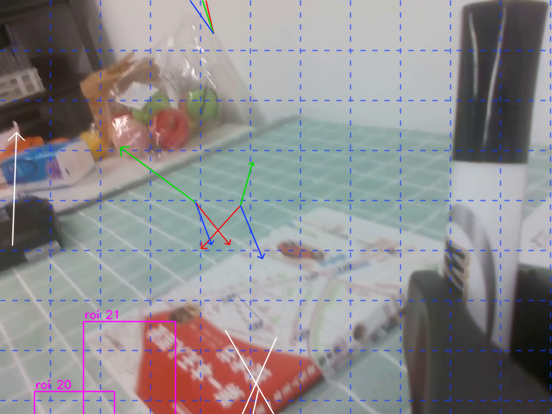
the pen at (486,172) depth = 9.5 cm
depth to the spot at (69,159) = 90.2 cm
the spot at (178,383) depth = 34.0 cm
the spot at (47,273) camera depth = 57.7 cm
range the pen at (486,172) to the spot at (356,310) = 28.8 cm
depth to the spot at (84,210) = 75.0 cm
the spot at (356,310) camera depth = 37.2 cm
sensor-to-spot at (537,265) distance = 41.6 cm
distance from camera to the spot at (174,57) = 106.7 cm
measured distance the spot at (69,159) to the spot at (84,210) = 19.3 cm
